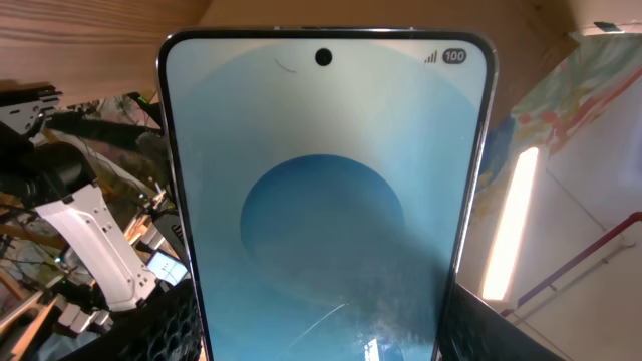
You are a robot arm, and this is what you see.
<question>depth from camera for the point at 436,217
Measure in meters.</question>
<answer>Close to 0.080 meters.</answer>
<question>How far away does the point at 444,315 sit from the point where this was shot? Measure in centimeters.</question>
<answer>Somewhere near 8.8 centimeters.</answer>
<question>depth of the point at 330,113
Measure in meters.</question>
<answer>Maybe 0.072 meters.</answer>
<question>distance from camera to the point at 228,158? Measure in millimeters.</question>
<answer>76 millimeters from the camera.</answer>
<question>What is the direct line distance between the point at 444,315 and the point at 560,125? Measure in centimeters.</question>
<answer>My estimate is 301.7 centimeters.</answer>
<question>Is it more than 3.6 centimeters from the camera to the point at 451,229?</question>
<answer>yes</answer>
